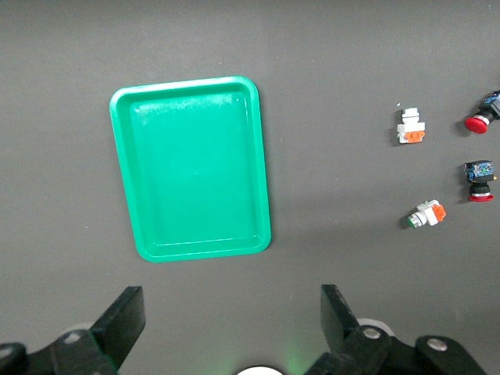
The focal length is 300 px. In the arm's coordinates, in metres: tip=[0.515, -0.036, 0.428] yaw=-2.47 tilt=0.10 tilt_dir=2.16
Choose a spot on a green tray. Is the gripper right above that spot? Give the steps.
Green tray: at (188, 137)
Going straight down, the gripper lands at: (248, 181)
Offset right in the image ≈ -0.112 m
Offset up in the image ≈ 0.086 m
Image right, in the arm's axes = (cos(yaw), sin(yaw)) = (cos(-2.47), sin(-2.47)) = (-0.783, -0.622)
Image up, in the arm's axes = (-sin(yaw), cos(yaw)) = (0.622, -0.783)
Move = offset right × image right + offset up × image up = -0.112 × (-0.783, -0.622) + 0.086 × (0.622, -0.783) = (0.141, 0.002) m
New position = tip + move = (0.515, -0.036) + (0.141, 0.002) = (0.656, -0.034) m
Length of the move = √(0.141² + 0.002²) = 0.141 m
Lined up (within 0.02 m)? 0.141 ≥ 0.02, so no
